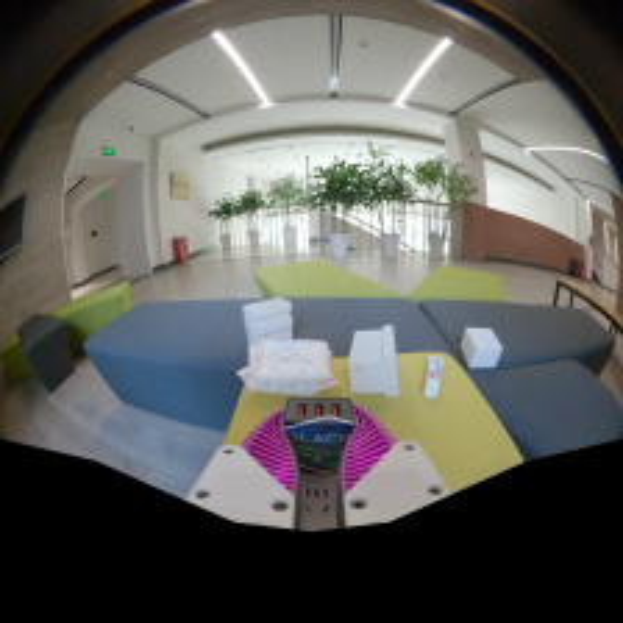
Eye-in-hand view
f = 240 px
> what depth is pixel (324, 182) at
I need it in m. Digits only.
3.751
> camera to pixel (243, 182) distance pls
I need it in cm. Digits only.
756.9
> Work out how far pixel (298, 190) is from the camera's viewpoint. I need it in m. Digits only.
5.478
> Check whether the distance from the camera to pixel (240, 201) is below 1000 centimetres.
Yes.
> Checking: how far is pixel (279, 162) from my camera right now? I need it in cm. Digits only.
670.5
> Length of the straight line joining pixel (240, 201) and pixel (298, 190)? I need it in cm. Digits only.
149.9
